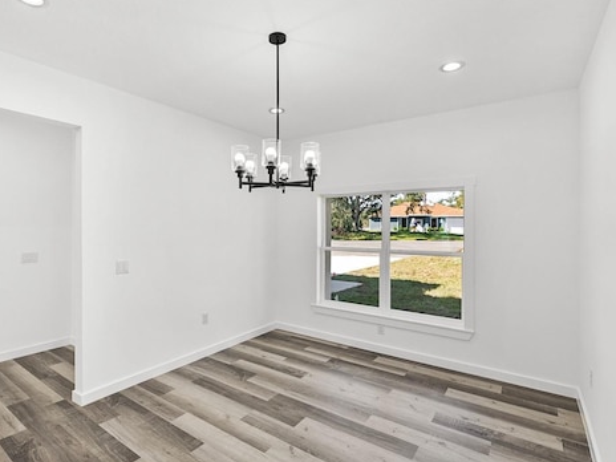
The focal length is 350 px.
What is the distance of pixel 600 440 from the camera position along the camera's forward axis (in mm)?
2277

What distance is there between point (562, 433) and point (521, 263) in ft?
4.79

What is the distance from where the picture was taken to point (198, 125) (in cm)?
391

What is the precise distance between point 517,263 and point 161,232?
11.5ft

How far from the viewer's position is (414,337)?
4.11m

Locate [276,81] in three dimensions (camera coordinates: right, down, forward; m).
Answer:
(-0.27, -1.19, 2.86)

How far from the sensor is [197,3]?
194 cm

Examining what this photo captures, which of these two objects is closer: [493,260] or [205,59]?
[205,59]

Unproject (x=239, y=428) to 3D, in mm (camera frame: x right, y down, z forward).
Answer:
(-529, 1501, 2556)

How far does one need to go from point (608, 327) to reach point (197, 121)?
3843 mm

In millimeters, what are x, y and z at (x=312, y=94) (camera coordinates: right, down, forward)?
(18, -1261, 3362)

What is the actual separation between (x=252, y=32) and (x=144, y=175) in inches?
69.9

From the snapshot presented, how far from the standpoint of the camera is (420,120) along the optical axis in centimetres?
410

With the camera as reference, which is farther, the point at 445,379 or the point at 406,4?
the point at 445,379

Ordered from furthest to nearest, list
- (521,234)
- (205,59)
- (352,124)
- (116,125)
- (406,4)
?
(352,124)
(521,234)
(116,125)
(205,59)
(406,4)

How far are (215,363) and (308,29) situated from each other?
3.29 meters

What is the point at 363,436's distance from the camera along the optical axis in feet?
8.47

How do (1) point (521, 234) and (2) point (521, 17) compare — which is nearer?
(2) point (521, 17)

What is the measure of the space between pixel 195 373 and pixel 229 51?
2.99m

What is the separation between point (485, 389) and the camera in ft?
11.3

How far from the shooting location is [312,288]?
482 cm

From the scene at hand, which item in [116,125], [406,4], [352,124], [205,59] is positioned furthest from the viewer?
[352,124]

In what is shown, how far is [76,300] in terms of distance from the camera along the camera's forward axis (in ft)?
9.14
